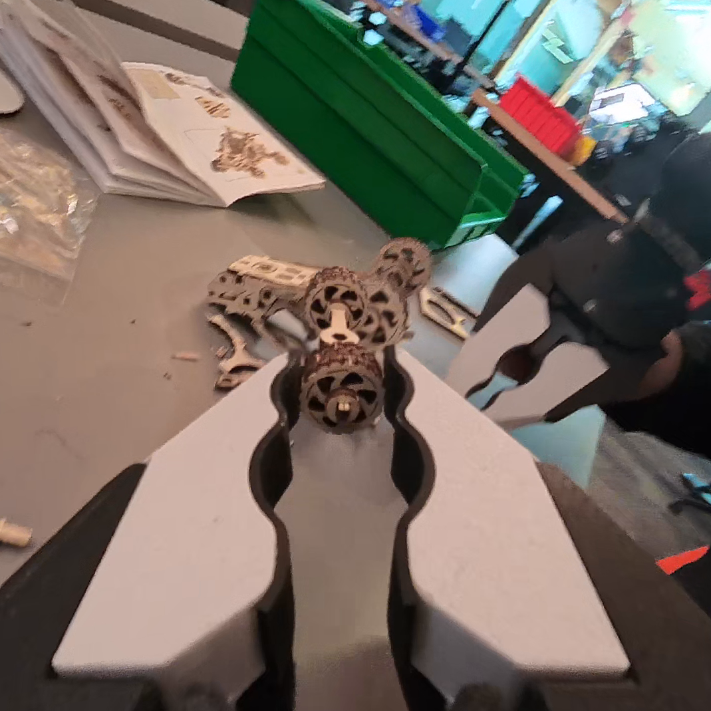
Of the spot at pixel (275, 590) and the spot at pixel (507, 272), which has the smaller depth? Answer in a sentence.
It's the spot at pixel (275, 590).
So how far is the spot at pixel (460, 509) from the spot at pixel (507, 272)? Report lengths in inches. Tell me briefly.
9.4 in or so.
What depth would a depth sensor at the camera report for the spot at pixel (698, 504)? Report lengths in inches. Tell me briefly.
95.5 in.
